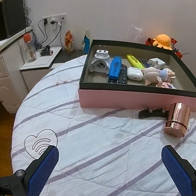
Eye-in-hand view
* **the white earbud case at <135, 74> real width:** 41 mm
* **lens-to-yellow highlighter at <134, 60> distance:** 352 mm
